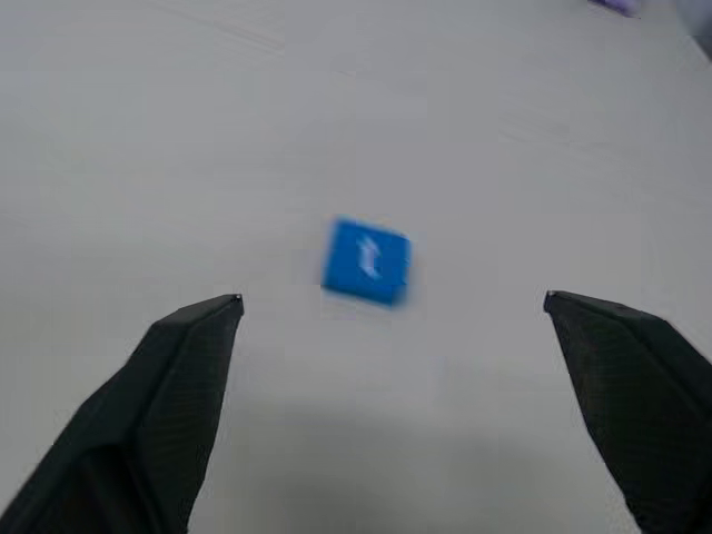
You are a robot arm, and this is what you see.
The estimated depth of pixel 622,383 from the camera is 75 millimetres.
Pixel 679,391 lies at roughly 62 millimetres from the camera.
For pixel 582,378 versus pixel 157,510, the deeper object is pixel 582,378.
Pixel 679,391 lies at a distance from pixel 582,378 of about 27 millimetres.
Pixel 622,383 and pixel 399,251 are 110 millimetres apart.
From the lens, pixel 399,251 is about 178 millimetres away.
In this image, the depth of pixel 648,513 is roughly 69 millimetres.
